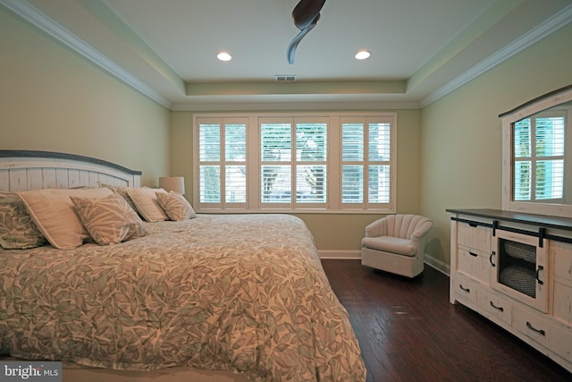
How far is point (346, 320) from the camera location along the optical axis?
47.2 inches

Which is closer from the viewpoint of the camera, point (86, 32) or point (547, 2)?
point (547, 2)

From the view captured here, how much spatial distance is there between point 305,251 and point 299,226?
0.82 metres

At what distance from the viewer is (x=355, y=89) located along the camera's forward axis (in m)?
3.64

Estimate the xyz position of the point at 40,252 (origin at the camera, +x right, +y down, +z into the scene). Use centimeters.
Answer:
(-137, 34, 135)

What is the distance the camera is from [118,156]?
2.89 meters

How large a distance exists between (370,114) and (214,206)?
3.09 meters

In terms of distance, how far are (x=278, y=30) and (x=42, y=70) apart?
2087 mm

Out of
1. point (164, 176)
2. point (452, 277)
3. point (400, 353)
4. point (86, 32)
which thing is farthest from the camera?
point (164, 176)

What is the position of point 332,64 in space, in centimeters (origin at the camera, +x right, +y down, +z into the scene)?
(60, -165, 316)

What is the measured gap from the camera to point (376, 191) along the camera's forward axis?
162 inches

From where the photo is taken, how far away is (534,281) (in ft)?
5.64

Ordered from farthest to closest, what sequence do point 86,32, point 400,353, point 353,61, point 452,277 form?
point 353,61, point 452,277, point 86,32, point 400,353

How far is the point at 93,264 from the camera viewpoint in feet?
4.13

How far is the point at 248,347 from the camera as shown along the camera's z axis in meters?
1.12

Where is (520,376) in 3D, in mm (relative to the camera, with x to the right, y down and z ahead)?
(1519, 1198, 1563)

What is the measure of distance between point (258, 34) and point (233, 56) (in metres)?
0.57

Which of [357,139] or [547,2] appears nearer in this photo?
[547,2]

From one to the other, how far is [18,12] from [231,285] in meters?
2.56

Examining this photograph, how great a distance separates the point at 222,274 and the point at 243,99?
129 inches

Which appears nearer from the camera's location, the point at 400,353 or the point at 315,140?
the point at 400,353

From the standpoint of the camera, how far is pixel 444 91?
134 inches

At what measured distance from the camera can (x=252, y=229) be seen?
201cm
